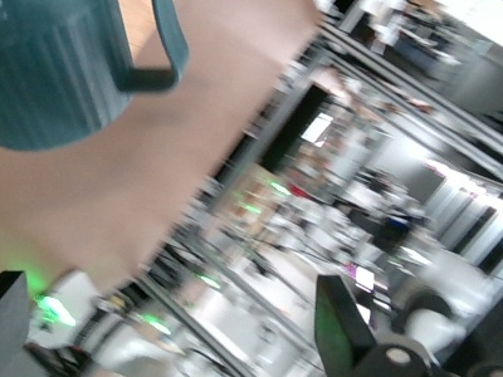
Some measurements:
Query: Tell me how far the end effector's fingertips are from the cup at x=25, y=13.
(A) 0.17 m (B) 0.11 m
Result: (B) 0.11 m
